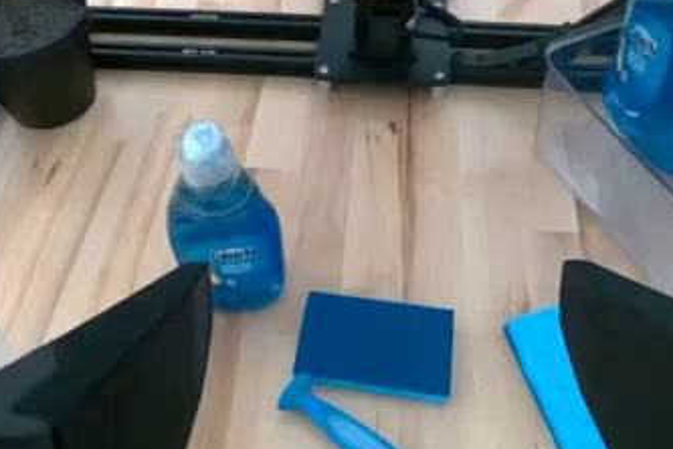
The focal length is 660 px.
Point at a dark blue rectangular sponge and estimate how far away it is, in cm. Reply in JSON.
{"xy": [374, 346], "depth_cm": 44.5}
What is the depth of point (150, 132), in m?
0.595
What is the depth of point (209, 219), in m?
0.391
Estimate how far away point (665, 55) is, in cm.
43.1
